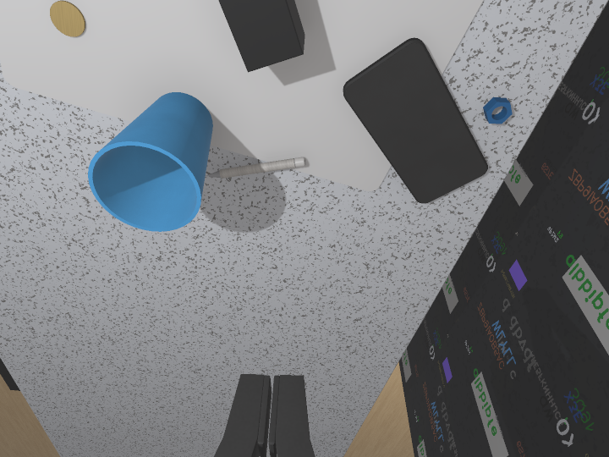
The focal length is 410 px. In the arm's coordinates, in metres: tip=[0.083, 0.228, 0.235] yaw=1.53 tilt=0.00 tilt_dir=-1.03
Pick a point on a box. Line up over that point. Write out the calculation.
Box: pixel (265, 30)
Going straight down, the gripper lands at: (301, 55)
Offset right in the image ≈ -0.023 m
Offset up in the image ≈ 0.031 m
Image right, in the arm's axes = (cos(yaw), sin(yaw)) = (cos(1.53), sin(1.53)) = (0.041, 0.999)
Image up, in the arm's axes = (-sin(yaw), cos(yaw)) = (-0.999, 0.041)
Move = offset right × image right + offset up × image up = -0.023 × (0.041, 0.999) + 0.031 × (-0.999, 0.041) = (-0.032, -0.022) m
Goal = tip + move = (0.083, 0.228) + (-0.032, -0.022) = (0.051, 0.206) m
Length of the move = √((-0.032)² + (-0.022)²) = 0.039 m
Lined up already (within 0.02 m)? 0.039 ≥ 0.02, so no
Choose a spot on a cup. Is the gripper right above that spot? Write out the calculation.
Cup: pixel (150, 173)
Going straight down, the gripper lands at: (301, 55)
Offset right in the image ≈ -0.126 m
Offset up in the image ≈ -0.082 m
Image right, in the arm's axes = (cos(yaw), sin(yaw)) = (cos(1.53), sin(1.53)) = (0.041, 0.999)
Image up, in the arm's axes = (-sin(yaw), cos(yaw)) = (-0.999, 0.041)
Move = offset right × image right + offset up × image up = -0.126 × (0.041, 0.999) + (-0.082) × (-0.999, 0.041) = (0.077, -0.129) m
Goal = tip + move = (0.083, 0.228) + (0.077, -0.129) = (0.160, 0.099) m
Length of the move = √(0.077² + (-0.129)²) = 0.150 m
Lined up (within 0.02 m)? 0.150 ≥ 0.02, so no
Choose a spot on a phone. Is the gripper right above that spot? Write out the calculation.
Phone: pixel (415, 122)
Going straight down, the gripper lands at: (301, 55)
Offset right in the image ≈ 0.099 m
Offset up in the image ≈ -0.052 m
Image right, in the arm's axes = (cos(yaw), sin(yaw)) = (cos(1.53), sin(1.53)) = (0.041, 0.999)
Image up, in the arm's axes = (-sin(yaw), cos(yaw)) = (-0.999, 0.041)
Move = offset right × image right + offset up × image up = 0.099 × (0.041, 0.999) + (-0.052) × (-0.999, 0.041) = (0.056, 0.097) m
Goal = tip + move = (0.083, 0.228) + (0.056, 0.097) = (0.139, 0.325) m
Length of the move = √(0.056² + 0.097²) = 0.112 m
Lined up (within 0.02 m)? 0.112 ≥ 0.02, so no
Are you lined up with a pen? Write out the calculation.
Pen: pixel (259, 167)
Going straight down, the gripper lands at: (301, 55)
Offset right in the image ≈ -0.040 m
Offset up in the image ≈ -0.102 m
Image right, in the arm's axes = (cos(yaw), sin(yaw)) = (cos(1.53), sin(1.53)) = (0.041, 0.999)
Image up, in the arm's axes = (-sin(yaw), cos(yaw)) = (-0.999, 0.041)
Move = offset right × image right + offset up × image up = -0.040 × (0.041, 0.999) + (-0.102) × (-0.999, 0.041) = (0.100, -0.044) m
Goal = tip + move = (0.083, 0.228) + (0.100, -0.044) = (0.183, 0.184) m
Length of the move = √(0.100² + (-0.044)²) = 0.109 m
Lined up (within 0.02 m)? 0.109 ≥ 0.02, so no
